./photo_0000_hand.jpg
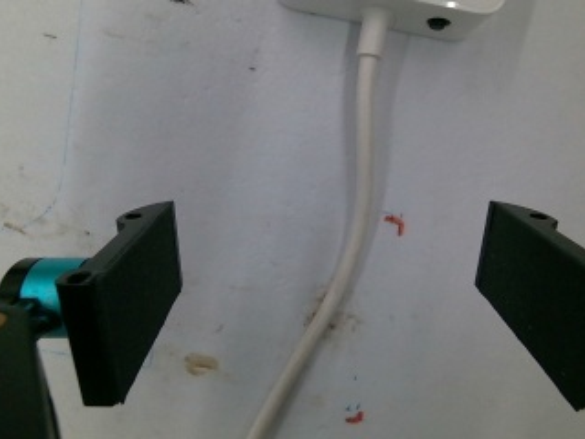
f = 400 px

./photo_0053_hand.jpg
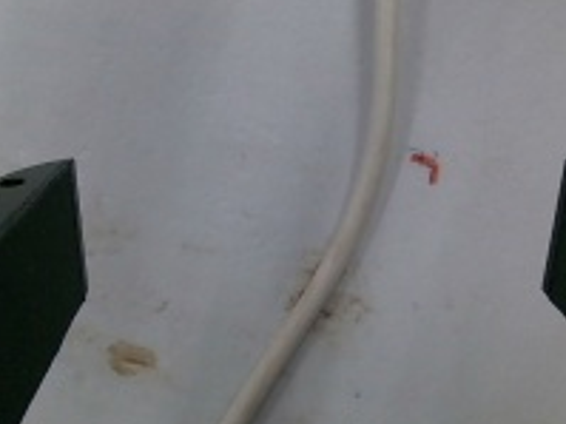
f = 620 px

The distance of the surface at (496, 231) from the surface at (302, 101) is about seven centimetres.
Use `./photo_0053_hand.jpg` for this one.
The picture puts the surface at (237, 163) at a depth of nineteen centimetres.
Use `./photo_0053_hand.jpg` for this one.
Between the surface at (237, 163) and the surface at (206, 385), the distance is seven centimetres.
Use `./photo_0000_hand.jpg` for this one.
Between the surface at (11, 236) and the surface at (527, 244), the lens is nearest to the surface at (527, 244).
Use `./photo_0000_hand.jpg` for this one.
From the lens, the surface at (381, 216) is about eighteen centimetres away.
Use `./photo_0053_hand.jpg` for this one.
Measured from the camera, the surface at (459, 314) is twenty centimetres away.
